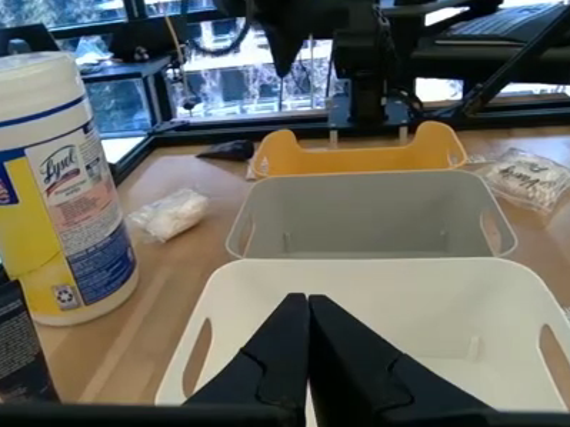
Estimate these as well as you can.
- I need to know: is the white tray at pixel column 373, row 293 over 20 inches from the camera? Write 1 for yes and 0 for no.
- 0
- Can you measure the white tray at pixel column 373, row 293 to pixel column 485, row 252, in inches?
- 4.6 inches
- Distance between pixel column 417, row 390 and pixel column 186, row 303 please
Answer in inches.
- 14.3 inches
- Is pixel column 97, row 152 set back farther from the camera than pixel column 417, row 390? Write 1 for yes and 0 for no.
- 1
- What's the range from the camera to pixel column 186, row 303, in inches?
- 15.9 inches
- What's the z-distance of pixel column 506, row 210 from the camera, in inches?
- 19.6 inches
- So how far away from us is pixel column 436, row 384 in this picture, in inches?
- 2.5 inches
